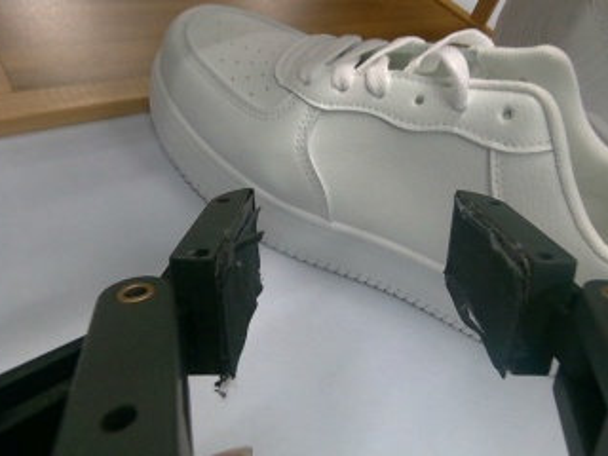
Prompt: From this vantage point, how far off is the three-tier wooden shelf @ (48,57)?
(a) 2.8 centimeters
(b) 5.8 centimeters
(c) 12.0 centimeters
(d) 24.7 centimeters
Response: (d)

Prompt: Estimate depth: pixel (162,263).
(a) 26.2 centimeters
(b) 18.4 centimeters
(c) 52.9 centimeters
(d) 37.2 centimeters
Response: (b)

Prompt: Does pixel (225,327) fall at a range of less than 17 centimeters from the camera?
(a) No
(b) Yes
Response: (b)

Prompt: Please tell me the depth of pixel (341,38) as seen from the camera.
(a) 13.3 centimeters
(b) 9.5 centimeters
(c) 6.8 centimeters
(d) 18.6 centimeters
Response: (d)

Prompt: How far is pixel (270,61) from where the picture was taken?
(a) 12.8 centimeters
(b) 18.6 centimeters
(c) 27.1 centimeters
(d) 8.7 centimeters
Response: (b)

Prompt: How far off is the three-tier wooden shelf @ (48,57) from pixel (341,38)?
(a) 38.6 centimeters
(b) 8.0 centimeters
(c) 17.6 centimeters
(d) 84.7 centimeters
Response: (c)

